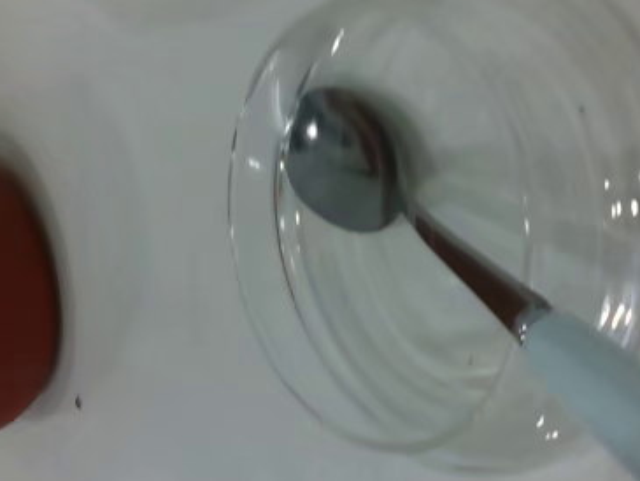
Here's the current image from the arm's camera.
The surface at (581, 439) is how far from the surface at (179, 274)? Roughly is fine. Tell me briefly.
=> The straight-line distance between the surface at (179, 274) and the surface at (581, 439) is 0.12 m.
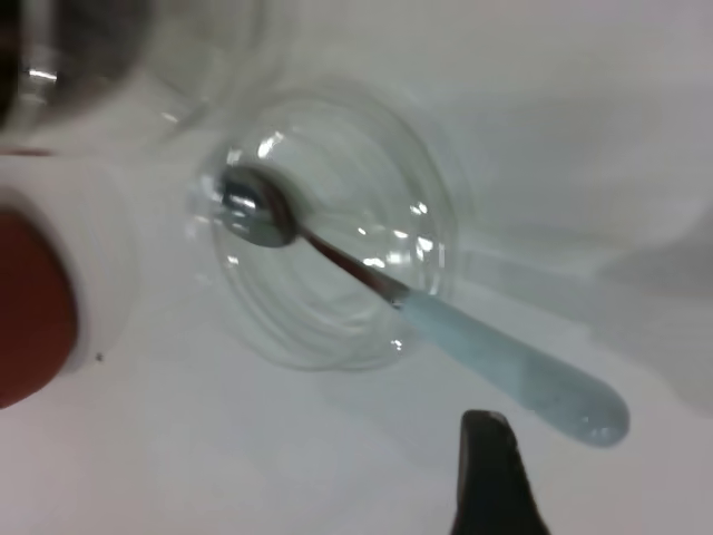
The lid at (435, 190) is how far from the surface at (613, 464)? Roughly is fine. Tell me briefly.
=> The straight-line distance between the surface at (613, 464) and the lid at (435, 190) is 0.09 m.
